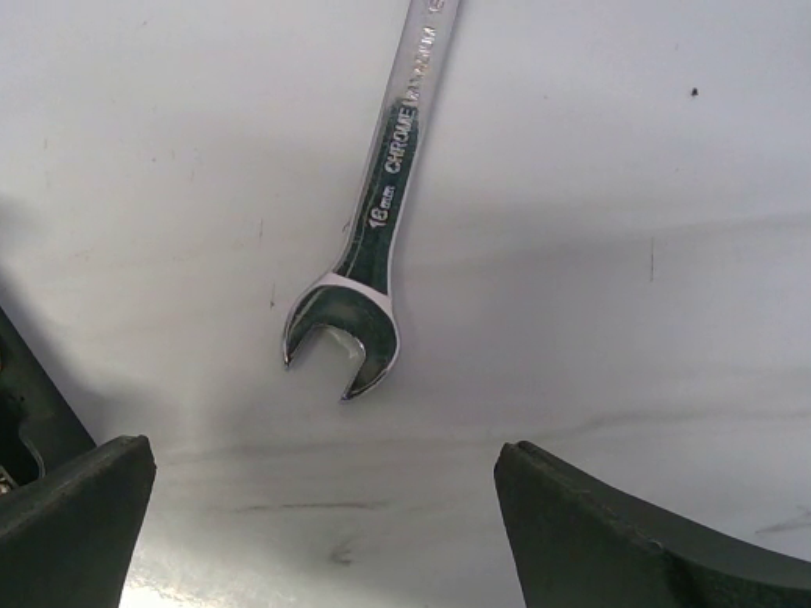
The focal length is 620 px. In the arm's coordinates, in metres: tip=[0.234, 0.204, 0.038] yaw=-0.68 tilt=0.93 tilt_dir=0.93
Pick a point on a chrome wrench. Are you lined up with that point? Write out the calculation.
Chrome wrench: pixel (386, 172)
Spot straight below the gripper: (321, 447)
Gap right in the image ≈ 0.019 m
Gap up in the image ≈ 0.078 m
Image right, in the arm's axes = (cos(yaw), sin(yaw)) = (cos(-0.68), sin(-0.68)) = (0.778, -0.629)
Image up, in the arm's axes = (-sin(yaw), cos(yaw)) = (0.629, 0.778)
Move = gap right × image right + gap up × image up = 0.019 × (0.778, -0.629) + 0.078 × (0.629, 0.778) = (0.064, 0.049) m
New position = tip + move = (0.234, 0.204) + (0.064, 0.049) = (0.298, 0.253) m
Distance to move = √(0.064² + 0.049²) = 0.081 m
Lined up (within 0.02 m)? 0.081 ≥ 0.02, so no
